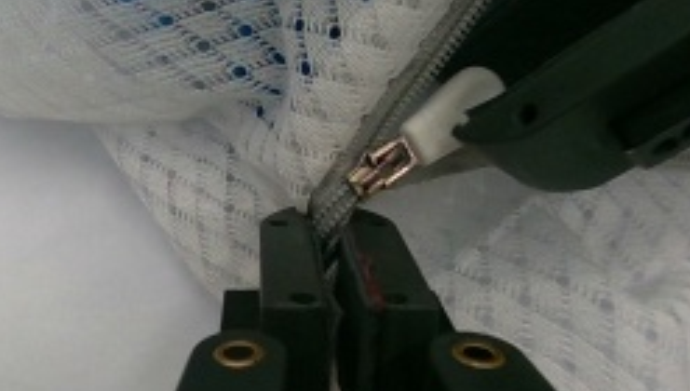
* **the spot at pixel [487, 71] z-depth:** 93 mm
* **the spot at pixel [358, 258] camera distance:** 85 mm
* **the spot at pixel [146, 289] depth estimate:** 127 mm
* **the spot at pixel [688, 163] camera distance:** 146 mm
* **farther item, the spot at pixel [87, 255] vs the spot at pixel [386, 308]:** the spot at pixel [87, 255]
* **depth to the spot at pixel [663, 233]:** 141 mm
